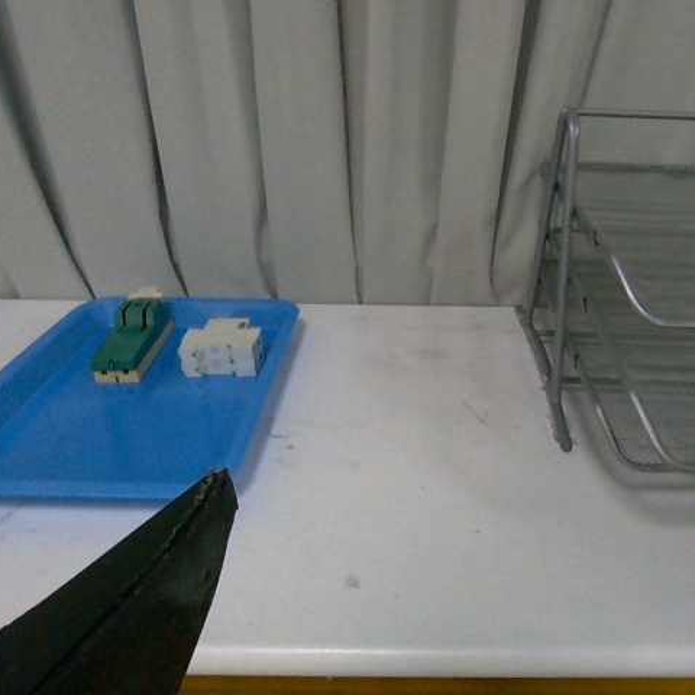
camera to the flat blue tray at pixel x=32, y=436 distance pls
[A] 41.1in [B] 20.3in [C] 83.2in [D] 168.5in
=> B
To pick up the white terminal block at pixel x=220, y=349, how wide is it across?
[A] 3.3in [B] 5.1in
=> A
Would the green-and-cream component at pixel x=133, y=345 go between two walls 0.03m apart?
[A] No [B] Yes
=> A
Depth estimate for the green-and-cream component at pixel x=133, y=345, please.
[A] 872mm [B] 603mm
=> B
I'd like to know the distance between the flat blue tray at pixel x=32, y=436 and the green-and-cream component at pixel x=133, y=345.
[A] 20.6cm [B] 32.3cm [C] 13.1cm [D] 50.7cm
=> C
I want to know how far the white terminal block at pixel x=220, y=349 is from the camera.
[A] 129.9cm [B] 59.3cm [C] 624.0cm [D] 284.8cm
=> B
